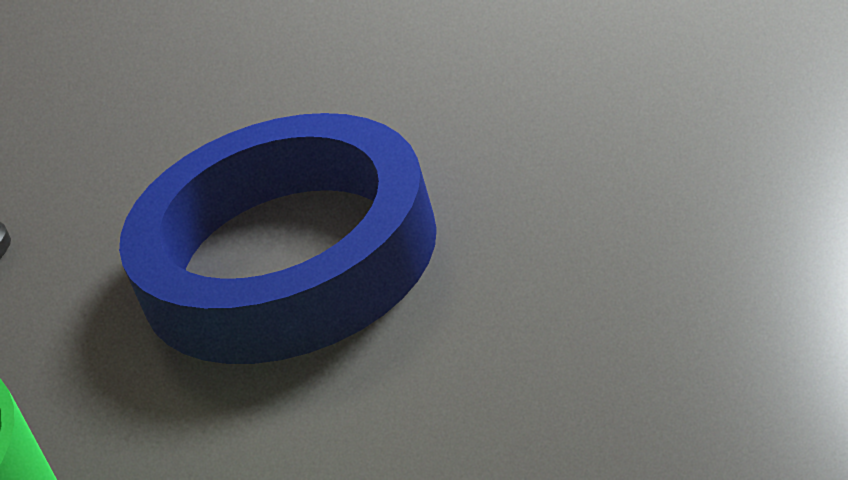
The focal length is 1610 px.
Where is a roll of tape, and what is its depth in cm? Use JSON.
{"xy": [300, 292], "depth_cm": 49.8}
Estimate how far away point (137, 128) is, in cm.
64.6
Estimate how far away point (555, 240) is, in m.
0.53
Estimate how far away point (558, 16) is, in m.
0.64
